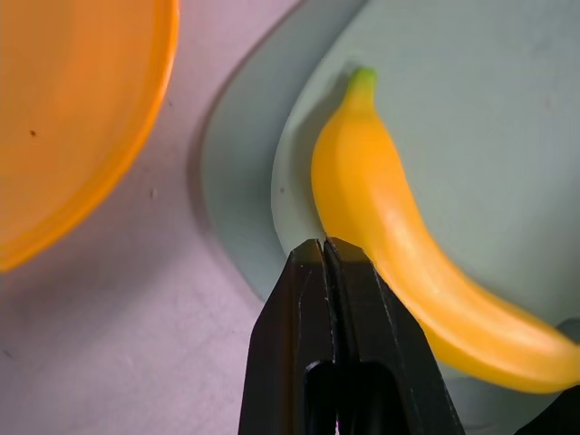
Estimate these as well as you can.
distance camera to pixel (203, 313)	14.9 centimeters
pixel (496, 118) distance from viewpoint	16.7 centimeters
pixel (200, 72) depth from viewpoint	14.4 centimeters
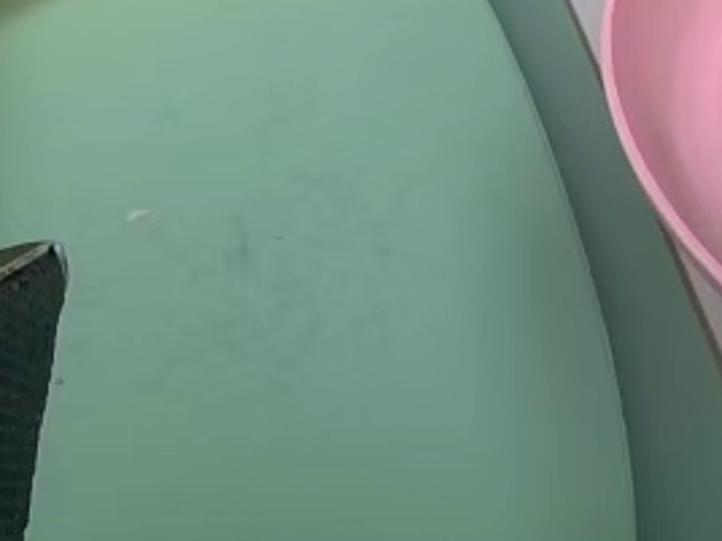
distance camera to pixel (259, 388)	21.2 centimeters
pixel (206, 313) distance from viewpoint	22.3 centimeters
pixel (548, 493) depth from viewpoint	19.3 centimeters
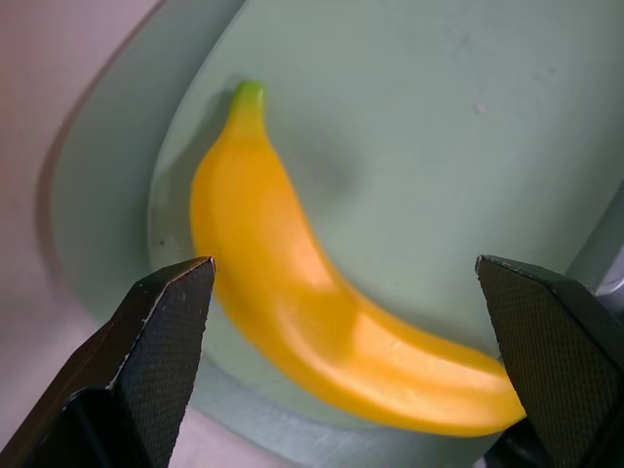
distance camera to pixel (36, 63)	12.2 centimeters
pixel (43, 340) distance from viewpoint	12.7 centimeters
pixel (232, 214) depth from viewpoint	12.0 centimeters
